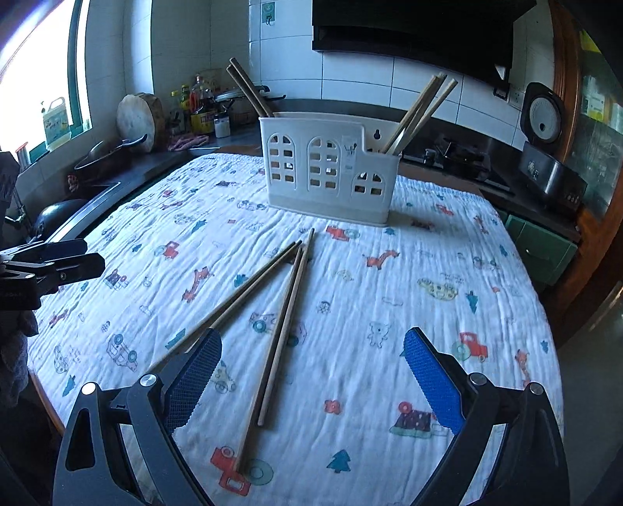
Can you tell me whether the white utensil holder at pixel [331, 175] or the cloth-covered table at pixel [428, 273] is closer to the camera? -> The cloth-covered table
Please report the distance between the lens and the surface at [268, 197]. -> 36.0 cm
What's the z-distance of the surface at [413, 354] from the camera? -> 10.2 cm
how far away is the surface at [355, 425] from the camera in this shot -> 14.4 cm
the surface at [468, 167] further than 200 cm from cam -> No
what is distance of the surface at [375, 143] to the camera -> 30.1 cm
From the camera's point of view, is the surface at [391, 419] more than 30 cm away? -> No
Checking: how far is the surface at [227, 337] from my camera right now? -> 19.7 cm
